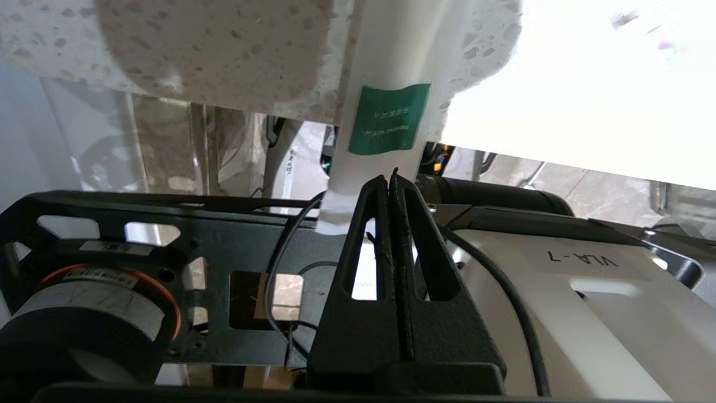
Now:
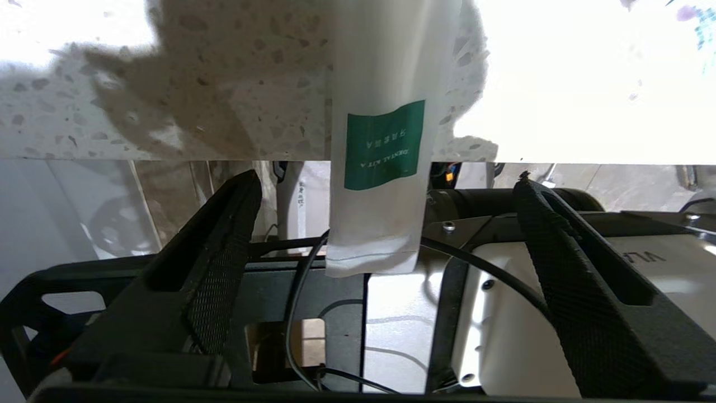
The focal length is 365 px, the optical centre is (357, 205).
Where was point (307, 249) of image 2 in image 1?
[297, 210]
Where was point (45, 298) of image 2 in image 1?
[41, 219]
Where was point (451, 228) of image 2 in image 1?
[432, 210]
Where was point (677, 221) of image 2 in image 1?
[635, 235]
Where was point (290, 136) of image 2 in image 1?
[305, 97]
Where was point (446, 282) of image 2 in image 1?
[421, 259]
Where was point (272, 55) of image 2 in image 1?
[302, 21]
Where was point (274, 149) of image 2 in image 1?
[289, 107]
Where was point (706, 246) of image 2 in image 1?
[654, 259]
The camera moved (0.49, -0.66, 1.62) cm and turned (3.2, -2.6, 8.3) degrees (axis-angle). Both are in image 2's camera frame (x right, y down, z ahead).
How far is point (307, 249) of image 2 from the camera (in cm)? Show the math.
In image 1: (297, 210)
Lens distortion: small
With the camera's turn undone = (297, 210) rotated by (-3.2, 2.6, -8.3) degrees = (317, 238)
Shift in y = 238 - 249 = -11 px
Pixels from centre = 238 - 205 = 33 px
Depth = (focal length · move down - pixels from centre · move ahead) / shift = (365 · (-0.66) - 33 · 1.62) / (-11) = (-240.9 - 53.46) / (-11) = -294.36 / (-11) = 26.8 cm
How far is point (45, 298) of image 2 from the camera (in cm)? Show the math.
In image 1: (41, 219)
Lens distortion: small
With the camera's turn undone = (41, 219) rotated by (-3.2, 2.6, -8.3) degrees = (73, 282)
Shift in x = 73 - 45 = 28 px
Pixels from centre = 73 - 357 = -284 px
Depth = (focal length · move right - pixels from centre · move ahead) / shift = (365 · 0.49 - (-284) · 1.62) / 28 = (178.85 - (-460.08)) / 28 = 638.93 / 28 = 22.8 cm
